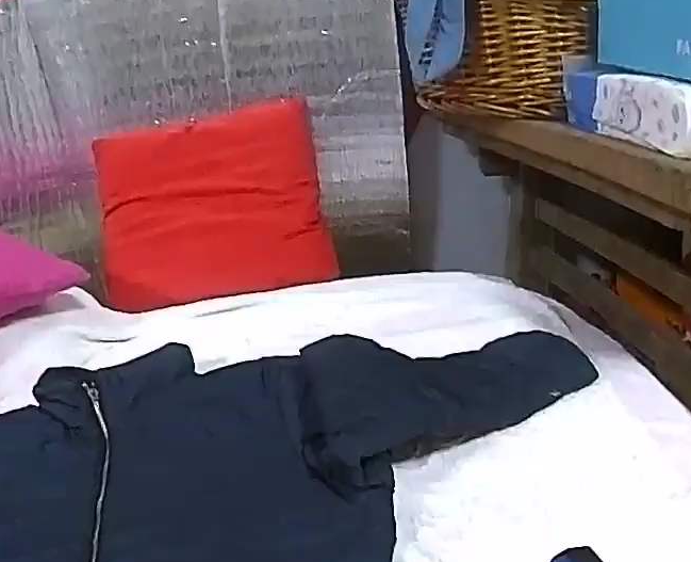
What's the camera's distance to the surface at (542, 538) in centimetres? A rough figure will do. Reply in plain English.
Roughly 51 cm.
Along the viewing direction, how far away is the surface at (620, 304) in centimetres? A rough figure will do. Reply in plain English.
Approximately 113 cm.
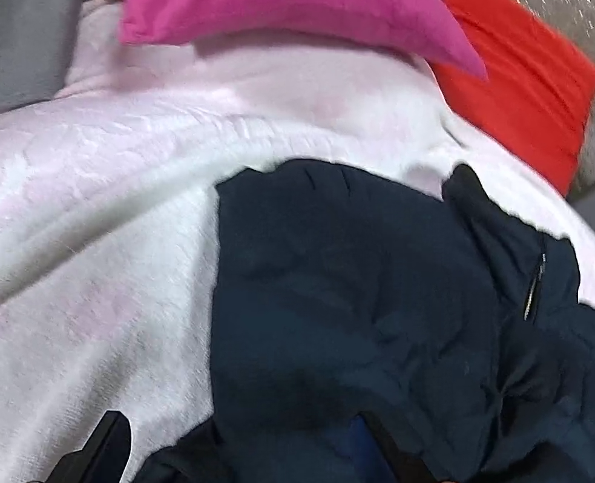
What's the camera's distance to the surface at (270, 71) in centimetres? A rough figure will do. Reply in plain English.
Roughly 36 cm.
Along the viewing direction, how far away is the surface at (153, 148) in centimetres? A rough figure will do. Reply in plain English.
Approximately 26 cm.
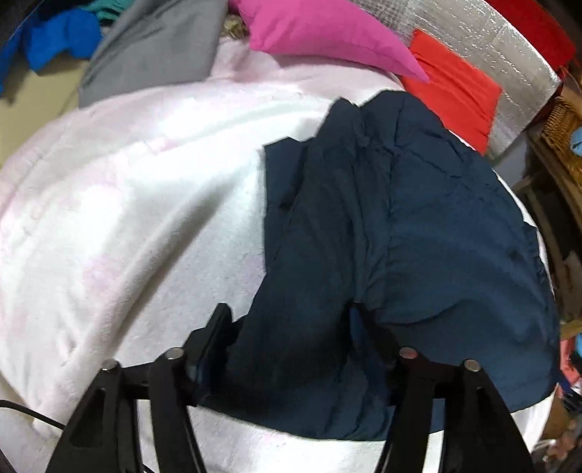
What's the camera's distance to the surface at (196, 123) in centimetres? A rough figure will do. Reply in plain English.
Roughly 25 cm.
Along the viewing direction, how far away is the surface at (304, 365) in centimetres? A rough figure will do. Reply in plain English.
Approximately 10 cm.
